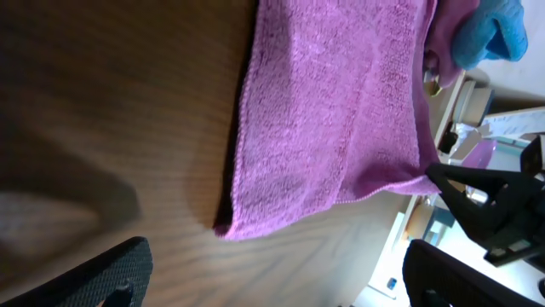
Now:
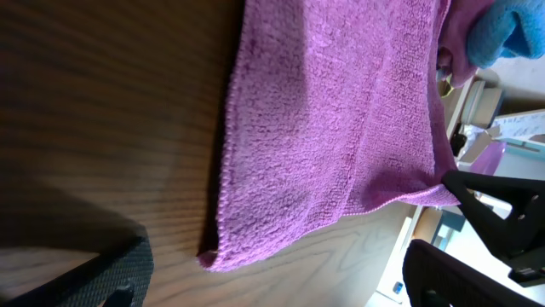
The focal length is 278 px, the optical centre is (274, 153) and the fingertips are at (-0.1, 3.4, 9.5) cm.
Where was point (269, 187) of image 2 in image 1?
[272, 172]
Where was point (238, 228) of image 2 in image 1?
[247, 203]
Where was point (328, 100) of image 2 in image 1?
[322, 99]
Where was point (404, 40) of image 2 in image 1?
[391, 45]
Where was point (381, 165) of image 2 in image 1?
[371, 158]
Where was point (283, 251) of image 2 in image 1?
[283, 232]
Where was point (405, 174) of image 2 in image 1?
[393, 166]
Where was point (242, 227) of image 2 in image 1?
[250, 203]
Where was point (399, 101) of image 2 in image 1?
[387, 100]
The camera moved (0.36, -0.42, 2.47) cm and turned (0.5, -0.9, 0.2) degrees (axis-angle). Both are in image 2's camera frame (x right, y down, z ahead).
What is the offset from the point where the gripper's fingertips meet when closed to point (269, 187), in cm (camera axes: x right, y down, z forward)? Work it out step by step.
Match in image 1: (272, 172)
Lens distortion: small
With the camera's turn undone = (272, 172) rotated by (-0.5, 0.9, -0.2) degrees = (276, 174)
Parallax in y = 174 - 187 = -13 px
Pixels from centre = 174 - 153 = 21 px
Depth = (focal length · move down - pixels from centre · move ahead) / parallax = (278 · (-0.42) - 21 · 2.47) / (-13) = (-116.76 - 51.87) / (-13) = -168.63 / (-13) = 13.0 cm
Right of the camera = (x - centre x) · depth / focal length = (269 - 274) · 13.0 / 278 = -0.2 cm
Down from the camera = (y - centre y) · depth / focal length = (187 - 153) · 13.0 / 278 = 1.6 cm
From the fingertips = (right, down, depth) - fingertips = (-0.2, 1.6, 13.0) - (-0.1, 3.4, 9.5) = (-0.1, -1.8, 3.5) cm
Would closing now pinch that exact spot? no
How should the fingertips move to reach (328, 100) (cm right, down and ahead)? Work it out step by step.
Match in image 1: (322, 99)
Lens distortion: small
With the camera's turn undone = (322, 99) rotated by (-0.5, 0.9, -0.2) degrees = (326, 101)
Parallax in x = 326 - 328 = -2 px, too small to triangulate
Depth ≈ 16.2 cm
Right of the camera = (x - centre x) · depth / focal length = (328 - 274) · 16.2 / 278 = 3.1 cm
Down from the camera = (y - centre y) · depth / focal length = (100 - 153) · 16.2 / 278 = -3.1 cm
From the fingertips = (right, down, depth) - fingertips = (3.1, -3.1, 16.2) - (-0.1, 3.4, 9.5) = (3.2, -6.5, 6.7) cm
Would closing now pinch that exact spot? no
